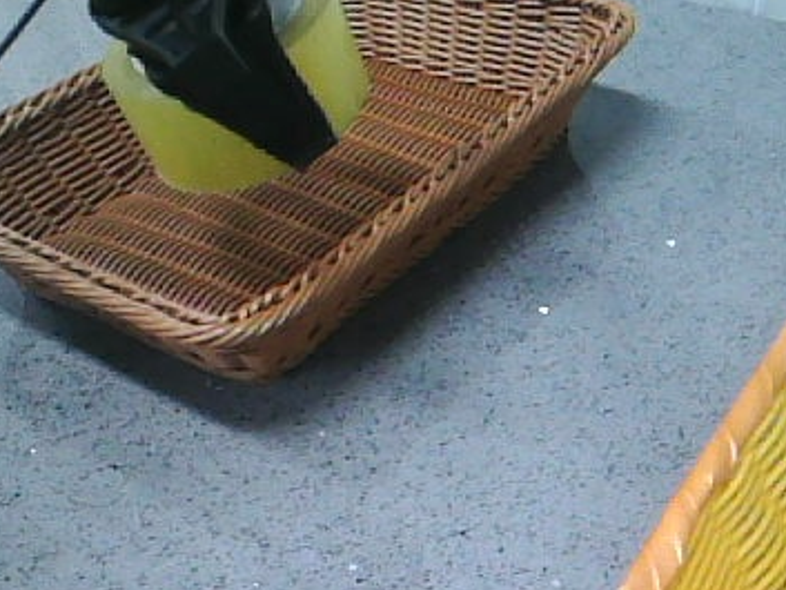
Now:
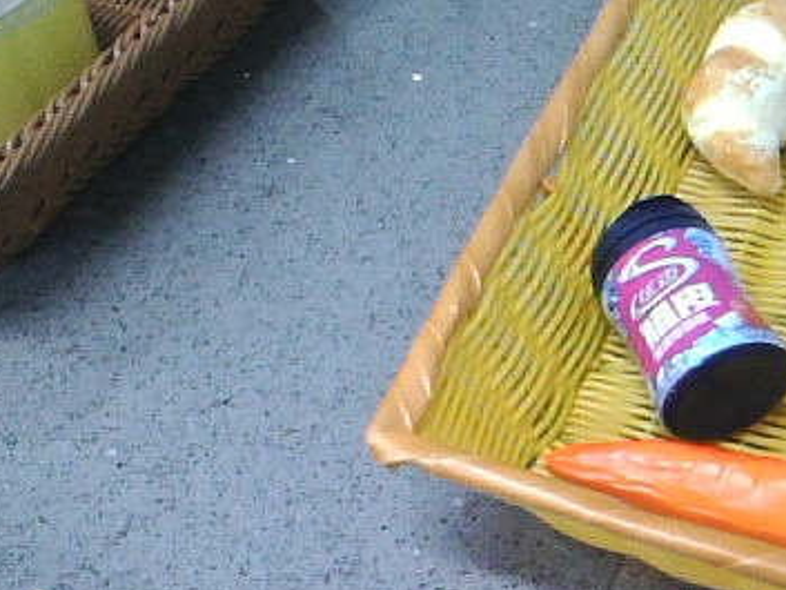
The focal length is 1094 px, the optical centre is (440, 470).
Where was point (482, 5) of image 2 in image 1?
[740, 180]
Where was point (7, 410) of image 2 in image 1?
[264, 514]
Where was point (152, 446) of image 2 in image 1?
[391, 566]
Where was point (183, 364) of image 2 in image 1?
[427, 491]
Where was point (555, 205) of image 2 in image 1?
out of view
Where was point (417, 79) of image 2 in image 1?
[671, 244]
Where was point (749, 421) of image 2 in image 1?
out of view
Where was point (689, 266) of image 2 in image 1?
out of view
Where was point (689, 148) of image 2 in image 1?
out of view
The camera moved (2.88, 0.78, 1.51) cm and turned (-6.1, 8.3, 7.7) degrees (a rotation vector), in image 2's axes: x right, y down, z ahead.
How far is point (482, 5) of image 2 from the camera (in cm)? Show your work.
Match in image 1: (740, 180)
Lens distortion: small
Corrected for the turn = (740, 180) rotated by (6.1, -8.3, -7.7) degrees = (534, 33)
Disparity in x = 534 - 482 = 52 px
Pixels from centre = 534 - 440 = 94 px
Depth = (focal length * move right - pixels from centre * move ahead) / disparity = (1094 * 2.88 - 94 * 1.51) / 52 = (3150.72 - 141.94) / 52 = 3008.78 / 52 = 57.9 cm
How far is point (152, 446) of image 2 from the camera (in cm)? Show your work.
Match in image 1: (391, 566)
Lens distortion: small
Corrected for the turn = (391, 566) rotated by (6.1, -8.3, -7.7) degrees = (237, 467)
Disparity in x = 237 - 152 = 85 px
Pixels from centre = 237 - 440 = -203 px
Depth = (focal length * move right - pixels from centre * move ahead) / disparity = (1094 * 2.88 - (-203) * 1.51) / 85 = (3150.72 - (-306.53)) / 85 = 3457.25 / 85 = 40.7 cm
